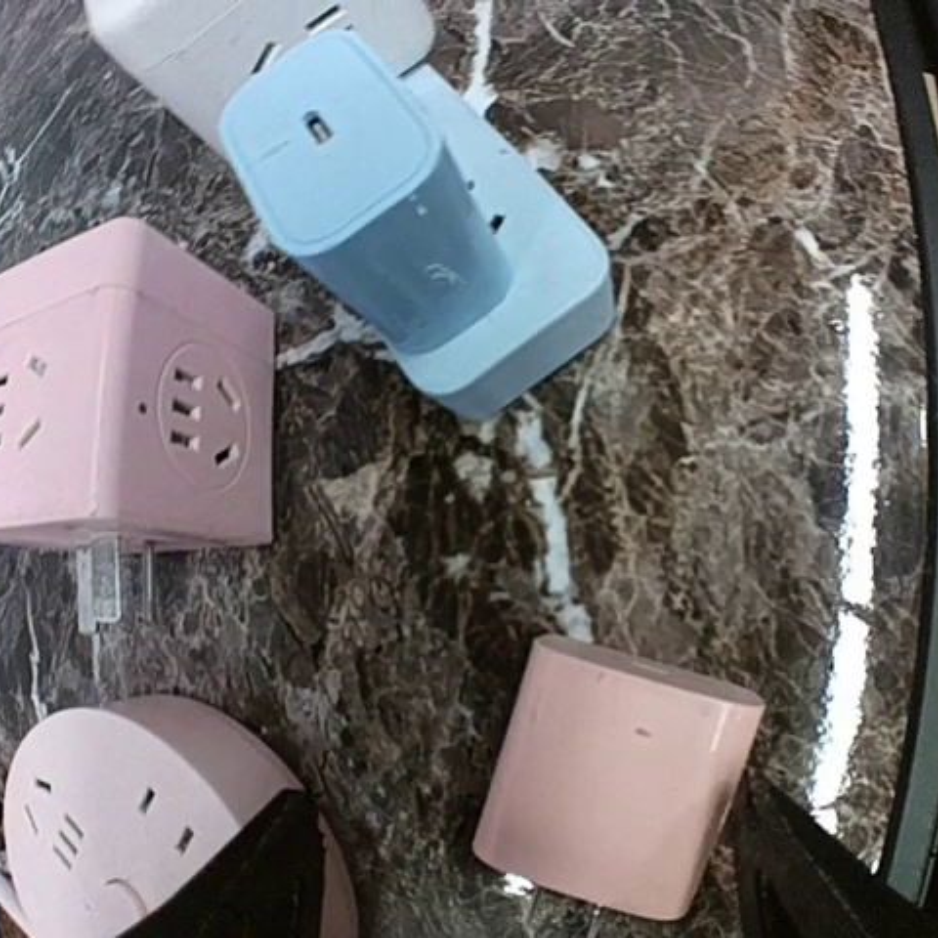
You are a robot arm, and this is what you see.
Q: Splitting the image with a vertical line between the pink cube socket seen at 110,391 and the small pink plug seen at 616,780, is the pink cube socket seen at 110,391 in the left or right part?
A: Left.
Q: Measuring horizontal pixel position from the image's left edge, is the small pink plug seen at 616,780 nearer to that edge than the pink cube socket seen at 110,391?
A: No.
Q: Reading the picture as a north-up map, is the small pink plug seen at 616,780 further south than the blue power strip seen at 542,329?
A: Yes.
